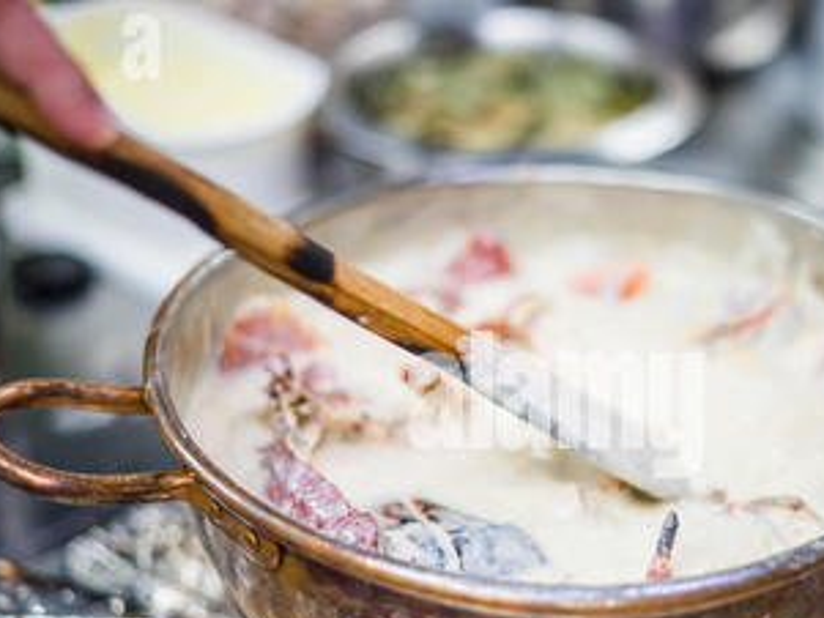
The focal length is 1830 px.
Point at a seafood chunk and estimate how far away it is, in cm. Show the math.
Location: (455, 540)
Edges: (381, 518), (546, 561)
Apparent span = sqrt((546 - 381)**2 + (561 - 518)**2) = 171 px
Actual span ~ 6.3 cm
Distance = focal length * actual span / apparent span = 1830 * 6.3 / 171 = 67.4 cm
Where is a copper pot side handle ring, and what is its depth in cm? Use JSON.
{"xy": [56, 477], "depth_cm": 65.5}
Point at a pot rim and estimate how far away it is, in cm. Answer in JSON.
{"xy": [581, 592], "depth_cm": 60.4}
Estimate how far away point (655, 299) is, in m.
0.892
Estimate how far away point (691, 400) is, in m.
0.809
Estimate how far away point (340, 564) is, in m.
0.616
